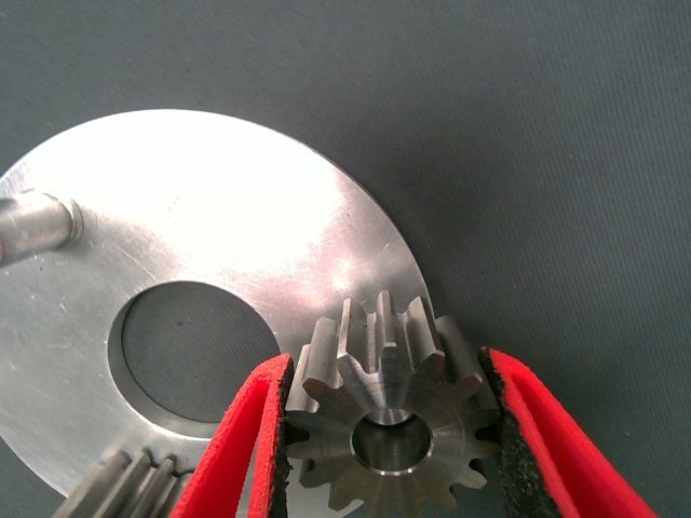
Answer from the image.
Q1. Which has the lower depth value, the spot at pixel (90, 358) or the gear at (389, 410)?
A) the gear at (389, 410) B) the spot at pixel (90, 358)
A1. A)

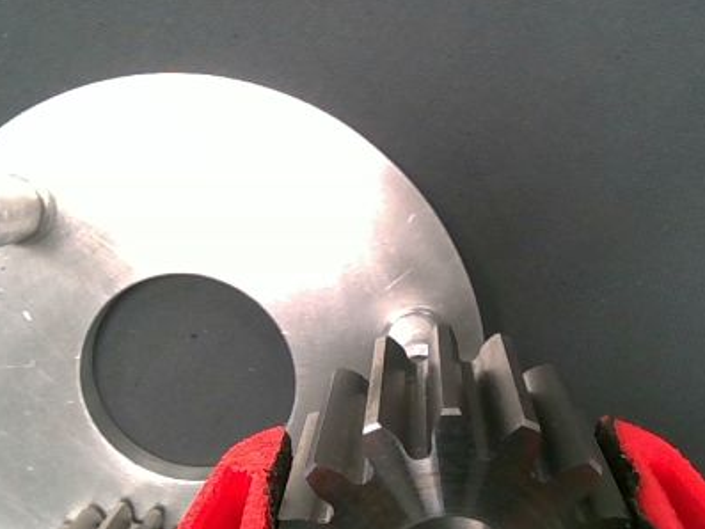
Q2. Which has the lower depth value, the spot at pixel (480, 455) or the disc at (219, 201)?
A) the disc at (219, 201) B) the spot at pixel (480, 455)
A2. B)

